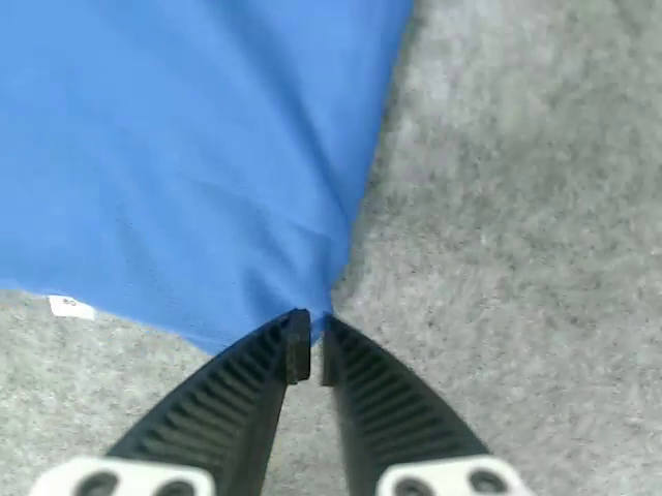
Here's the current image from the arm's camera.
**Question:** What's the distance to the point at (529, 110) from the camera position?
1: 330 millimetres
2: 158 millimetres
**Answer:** 2

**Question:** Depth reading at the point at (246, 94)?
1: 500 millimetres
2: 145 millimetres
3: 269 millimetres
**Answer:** 2

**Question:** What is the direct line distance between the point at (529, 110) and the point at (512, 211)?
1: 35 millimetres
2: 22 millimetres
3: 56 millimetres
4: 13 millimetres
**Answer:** 1

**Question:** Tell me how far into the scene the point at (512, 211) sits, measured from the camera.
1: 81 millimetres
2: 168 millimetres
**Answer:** 2

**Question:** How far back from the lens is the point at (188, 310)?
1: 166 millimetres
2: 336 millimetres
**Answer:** 1

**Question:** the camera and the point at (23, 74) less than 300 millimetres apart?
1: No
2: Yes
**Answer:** 2

